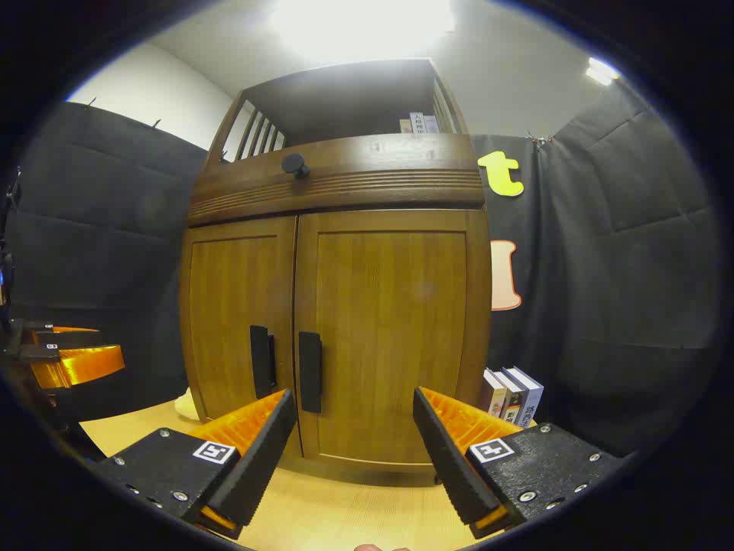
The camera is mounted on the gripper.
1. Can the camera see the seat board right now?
nope
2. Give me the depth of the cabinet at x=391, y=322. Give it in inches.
12.3 inches
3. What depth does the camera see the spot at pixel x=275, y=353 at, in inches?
13.5 inches
